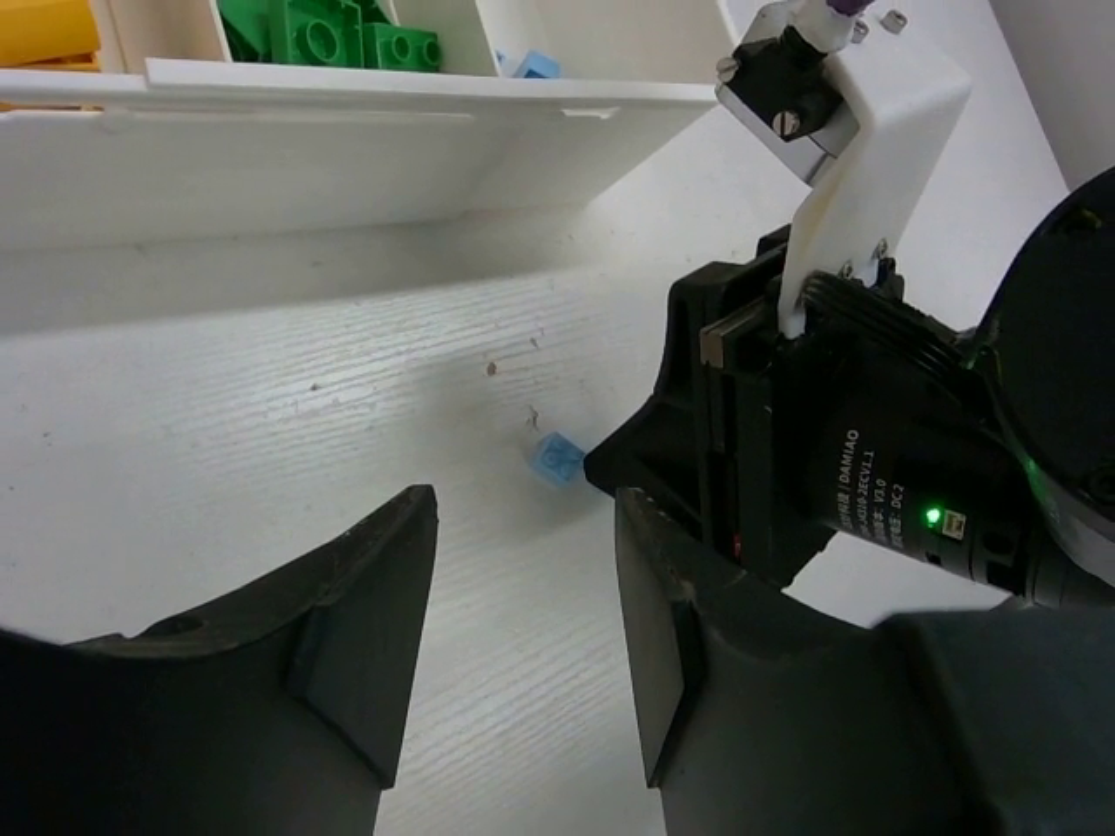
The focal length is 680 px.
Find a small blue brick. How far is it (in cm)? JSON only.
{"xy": [560, 457], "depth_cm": 27.9}
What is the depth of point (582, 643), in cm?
27.1
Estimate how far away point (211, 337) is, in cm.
23.4
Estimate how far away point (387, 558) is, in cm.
10.7
